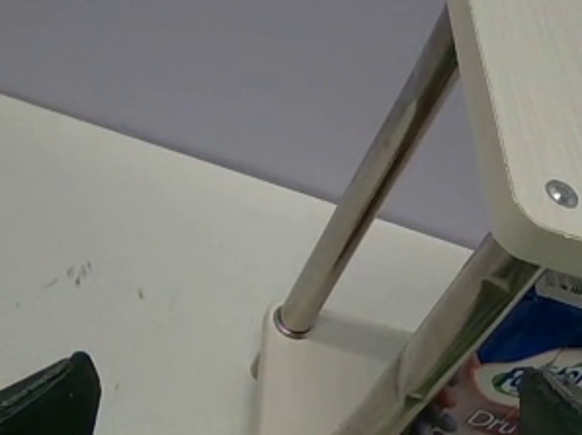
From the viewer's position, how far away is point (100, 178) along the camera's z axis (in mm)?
677

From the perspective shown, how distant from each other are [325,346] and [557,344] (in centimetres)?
24.8

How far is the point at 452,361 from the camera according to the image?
29.8 cm

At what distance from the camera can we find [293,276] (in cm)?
67.5

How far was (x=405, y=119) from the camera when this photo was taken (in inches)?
16.38

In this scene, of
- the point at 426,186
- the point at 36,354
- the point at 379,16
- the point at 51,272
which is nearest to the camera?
the point at 36,354

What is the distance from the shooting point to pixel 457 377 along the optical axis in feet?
1.124

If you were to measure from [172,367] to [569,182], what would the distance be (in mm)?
380

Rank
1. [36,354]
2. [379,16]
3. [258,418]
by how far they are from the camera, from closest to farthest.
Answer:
1. [258,418]
2. [36,354]
3. [379,16]

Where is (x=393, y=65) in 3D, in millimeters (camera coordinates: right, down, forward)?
(88, -129, 663)

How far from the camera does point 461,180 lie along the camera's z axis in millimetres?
732

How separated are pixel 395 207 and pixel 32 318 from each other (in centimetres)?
36.3

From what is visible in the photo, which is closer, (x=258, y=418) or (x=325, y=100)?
(x=258, y=418)

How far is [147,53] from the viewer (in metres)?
0.676

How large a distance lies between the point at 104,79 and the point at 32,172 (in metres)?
0.107

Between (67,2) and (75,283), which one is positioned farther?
(67,2)

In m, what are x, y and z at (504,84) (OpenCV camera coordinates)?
(0.081, -0.050, 0.289)

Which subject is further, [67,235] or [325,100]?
[325,100]

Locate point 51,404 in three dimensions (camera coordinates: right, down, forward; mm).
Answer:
(-40, 32, 128)

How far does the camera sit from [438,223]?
2.522ft

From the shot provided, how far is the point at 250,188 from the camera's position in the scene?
73.3 cm

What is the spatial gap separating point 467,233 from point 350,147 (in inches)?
6.16

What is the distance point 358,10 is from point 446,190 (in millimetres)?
202
